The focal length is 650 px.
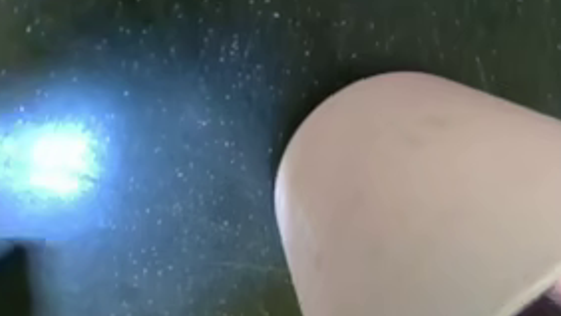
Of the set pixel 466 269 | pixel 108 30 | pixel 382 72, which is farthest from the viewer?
pixel 382 72

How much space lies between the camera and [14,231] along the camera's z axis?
0.459ft

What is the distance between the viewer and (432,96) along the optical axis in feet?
0.41

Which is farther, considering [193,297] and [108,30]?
[193,297]

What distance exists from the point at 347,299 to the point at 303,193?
0.03 metres

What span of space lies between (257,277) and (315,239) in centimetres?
5.3

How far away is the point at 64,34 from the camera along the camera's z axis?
0.411 feet

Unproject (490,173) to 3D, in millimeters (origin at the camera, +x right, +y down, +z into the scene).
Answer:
(29, 2, 95)

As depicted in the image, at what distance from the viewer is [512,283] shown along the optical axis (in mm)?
77

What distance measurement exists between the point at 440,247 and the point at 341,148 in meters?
0.04

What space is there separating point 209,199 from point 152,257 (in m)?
0.02

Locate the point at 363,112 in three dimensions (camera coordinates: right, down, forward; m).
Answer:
(0.016, -0.009, 0.131)

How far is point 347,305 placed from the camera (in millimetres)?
98

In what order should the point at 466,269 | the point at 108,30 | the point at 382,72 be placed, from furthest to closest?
1. the point at 382,72
2. the point at 108,30
3. the point at 466,269

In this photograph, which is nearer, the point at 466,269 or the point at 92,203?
the point at 466,269

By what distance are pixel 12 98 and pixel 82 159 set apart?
0.02 meters

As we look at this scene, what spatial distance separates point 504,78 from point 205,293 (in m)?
0.09

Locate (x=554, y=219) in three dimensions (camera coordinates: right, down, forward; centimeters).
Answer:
(3.3, 0.7, 8.2)

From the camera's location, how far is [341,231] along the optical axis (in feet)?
0.35

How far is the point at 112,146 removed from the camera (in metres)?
0.14

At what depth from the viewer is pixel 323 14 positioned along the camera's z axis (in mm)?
143

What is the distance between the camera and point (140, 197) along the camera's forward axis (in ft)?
0.48
